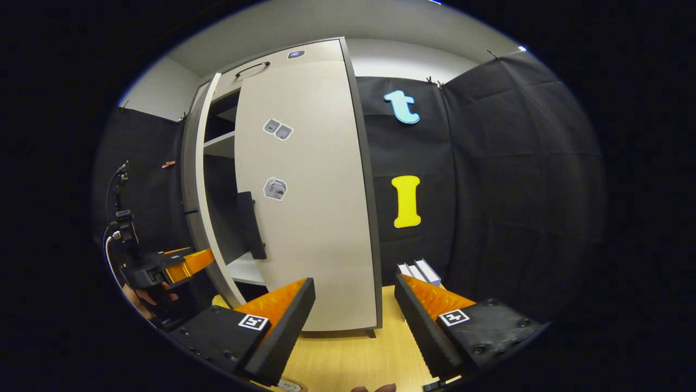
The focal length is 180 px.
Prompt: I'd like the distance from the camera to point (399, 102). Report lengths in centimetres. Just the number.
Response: 88.6

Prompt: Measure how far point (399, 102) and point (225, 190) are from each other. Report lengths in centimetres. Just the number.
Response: 106.0

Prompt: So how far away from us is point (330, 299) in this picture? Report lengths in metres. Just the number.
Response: 0.340

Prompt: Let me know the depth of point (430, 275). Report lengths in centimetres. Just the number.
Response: 46.6

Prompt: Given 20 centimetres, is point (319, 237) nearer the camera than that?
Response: no

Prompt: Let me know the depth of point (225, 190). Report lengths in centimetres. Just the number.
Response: 53.5

